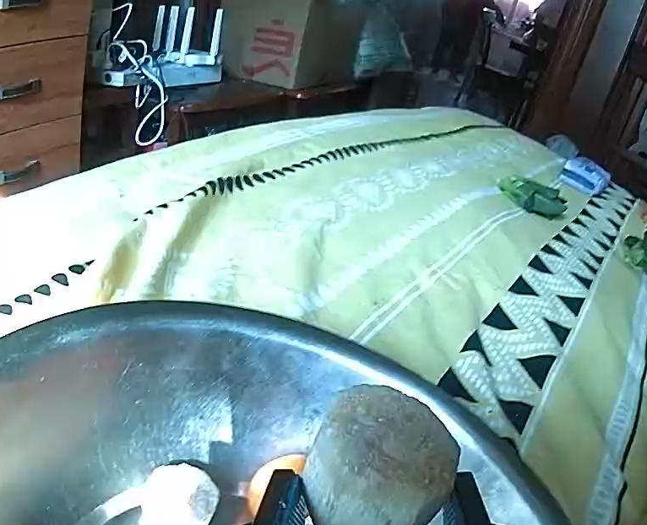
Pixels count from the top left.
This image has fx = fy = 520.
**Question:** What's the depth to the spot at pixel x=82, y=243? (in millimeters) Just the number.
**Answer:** 402

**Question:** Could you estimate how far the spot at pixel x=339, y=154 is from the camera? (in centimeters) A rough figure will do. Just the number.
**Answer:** 72

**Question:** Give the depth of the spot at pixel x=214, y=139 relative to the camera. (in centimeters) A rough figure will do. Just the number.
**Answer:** 66

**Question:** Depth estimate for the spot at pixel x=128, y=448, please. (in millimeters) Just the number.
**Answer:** 233

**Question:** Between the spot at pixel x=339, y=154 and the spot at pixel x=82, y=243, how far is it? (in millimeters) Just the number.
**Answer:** 412

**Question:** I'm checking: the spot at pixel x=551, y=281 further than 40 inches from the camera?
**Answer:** Nope

